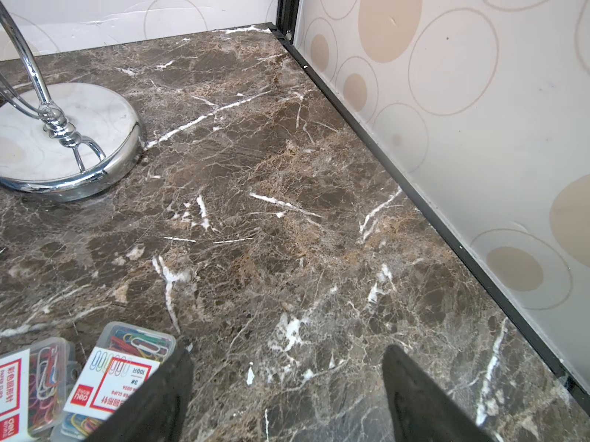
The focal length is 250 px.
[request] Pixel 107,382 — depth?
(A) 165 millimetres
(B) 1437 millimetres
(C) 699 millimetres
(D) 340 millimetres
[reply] A
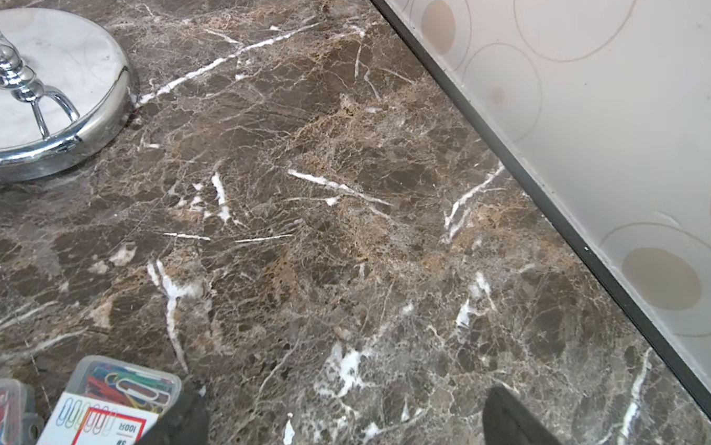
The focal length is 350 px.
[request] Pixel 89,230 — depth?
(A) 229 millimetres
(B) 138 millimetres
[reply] A
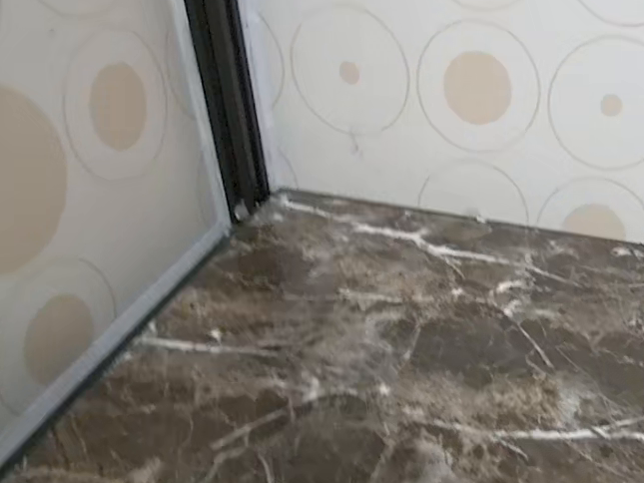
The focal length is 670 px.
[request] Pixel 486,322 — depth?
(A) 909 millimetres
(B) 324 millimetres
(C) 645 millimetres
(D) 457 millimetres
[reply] D
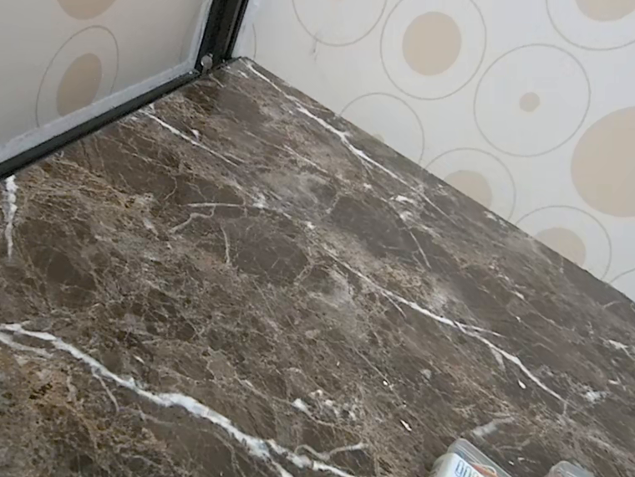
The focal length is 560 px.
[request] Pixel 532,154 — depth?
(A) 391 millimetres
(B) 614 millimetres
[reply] B
